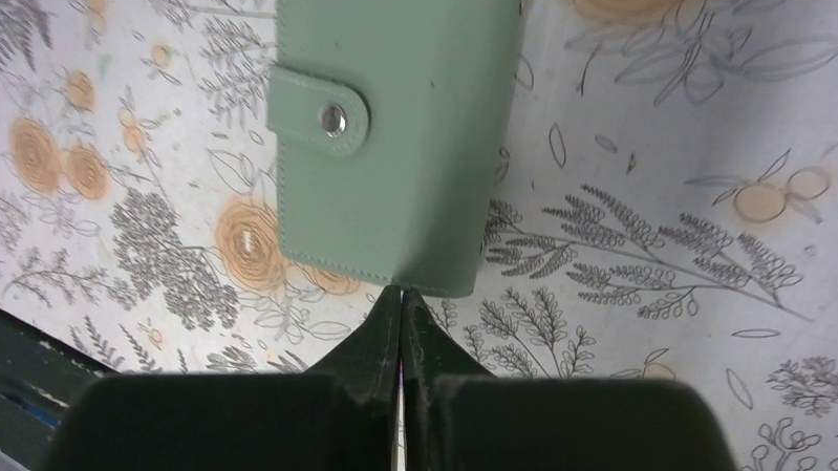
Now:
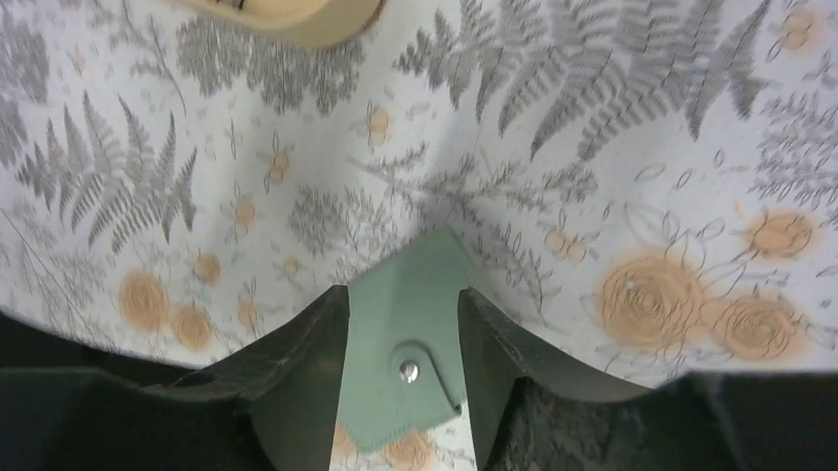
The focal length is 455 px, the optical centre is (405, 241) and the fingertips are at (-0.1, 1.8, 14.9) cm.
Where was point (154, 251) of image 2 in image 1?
[25, 88]
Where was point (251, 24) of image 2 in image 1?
out of view
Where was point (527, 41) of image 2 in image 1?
out of view
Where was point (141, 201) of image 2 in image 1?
out of view
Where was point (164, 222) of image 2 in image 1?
[23, 46]
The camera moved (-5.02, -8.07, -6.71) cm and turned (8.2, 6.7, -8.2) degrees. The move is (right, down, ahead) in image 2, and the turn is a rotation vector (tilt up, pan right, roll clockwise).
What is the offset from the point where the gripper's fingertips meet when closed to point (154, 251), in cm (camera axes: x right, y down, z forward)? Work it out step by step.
Same point in image 1: (25, 88)
Lens distortion: small
Corrected for the turn = (25, 88) rotated by (-8.2, -6.7, 8.2) degrees = (-29, 86)
Parallax in x = -29 - 154 = -183 px
Pixels from centre = -29 - 405 = -434 px
Depth = (focal length * move right - pixels from centre * move ahead) / parallax = (455 * (-5.02) - (-434) * (-6.71)) / (-183) = (-2284.1 - 2912.14) / (-183) = -5196.24 / (-183) = 28.4 cm
Right of the camera = (x - centre x) * depth / focal length = (154 - 405) * 28.4 / 455 = -15.7 cm
Down from the camera = (y - centre y) * depth / focal length = (251 - 241) * 28.4 / 455 = 0.6 cm
From the fingertips = (right, down, depth) - fingertips = (-15.7, 0.6, 28.4) - (-0.1, 1.8, 14.9) = (-15.6, -1.2, 13.5) cm
Would closing now pinch that exact spot? no
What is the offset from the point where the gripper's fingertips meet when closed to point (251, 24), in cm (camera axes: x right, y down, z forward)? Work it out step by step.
Same point in image 1: out of view, so can't triangulate
Estimated depth: about 20.4 cm
Right of the camera = (x - centre x) * depth / focal length = (251 - 405) * 20.4 / 455 = -6.9 cm
Down from the camera = (y - centre y) * depth / focal length = (24 - 241) * 20.4 / 455 = -9.7 cm
From the fingertips = (right, down, depth) - fingertips = (-6.9, -9.7, 20.4) - (-0.1, 1.8, 14.9) = (-6.8, -11.5, 5.5) cm
Would closing now pinch that exact spot? no
